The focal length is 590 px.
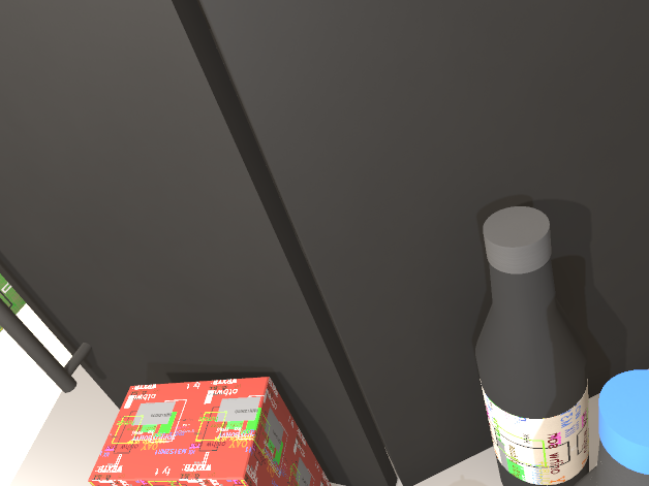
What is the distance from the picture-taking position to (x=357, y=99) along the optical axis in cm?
25.5

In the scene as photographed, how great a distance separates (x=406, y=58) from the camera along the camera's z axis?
0.828 feet

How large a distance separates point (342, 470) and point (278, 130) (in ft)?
0.931

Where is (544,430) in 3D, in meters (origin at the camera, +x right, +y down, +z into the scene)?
(0.125, 0.107, 0.333)

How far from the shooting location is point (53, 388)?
2.091ft

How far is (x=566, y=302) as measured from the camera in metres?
0.378

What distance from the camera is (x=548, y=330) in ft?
0.983

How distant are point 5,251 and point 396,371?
263mm

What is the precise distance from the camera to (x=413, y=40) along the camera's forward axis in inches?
9.81

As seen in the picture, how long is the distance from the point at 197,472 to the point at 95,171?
166 mm

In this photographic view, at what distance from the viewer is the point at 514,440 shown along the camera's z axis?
0.350 metres

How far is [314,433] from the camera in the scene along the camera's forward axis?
1.334 ft

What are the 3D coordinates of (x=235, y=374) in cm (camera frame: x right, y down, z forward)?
(-5.9, 8.7, 38.7)

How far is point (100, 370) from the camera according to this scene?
1.513ft

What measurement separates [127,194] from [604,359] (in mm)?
348

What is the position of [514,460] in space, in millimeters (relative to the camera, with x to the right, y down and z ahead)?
(119, 137, 367)
